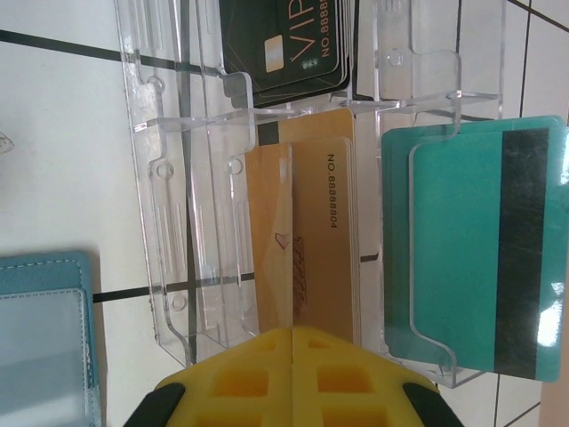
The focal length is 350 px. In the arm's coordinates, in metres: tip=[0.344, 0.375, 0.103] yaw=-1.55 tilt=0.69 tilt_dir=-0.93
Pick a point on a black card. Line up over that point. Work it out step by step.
Black card: at (283, 42)
Where the gripper would land: (187, 279)
Gap right in the picture ≈ 0.018 m
Gap up in the picture ≈ 0.091 m
Picture right, in the arm's axes = (cos(yaw), sin(yaw)) = (cos(-1.55), sin(-1.55)) = (0.021, -1.000)
Picture up, in the arm's axes = (-sin(yaw), cos(yaw)) = (1.000, 0.021)
Move = gap right · picture right + gap up · picture up = 0.018 · (0.021, -1.000) + 0.091 · (1.000, 0.021) = (0.091, -0.016) m
Target = tip + move = (0.344, 0.375) + (0.091, -0.016) = (0.435, 0.359) m
Distance to move = √(0.091² + (-0.016)²) = 0.092 m
Lined up to begin with (within 0.02 m)? 0.092 ≥ 0.02, so no
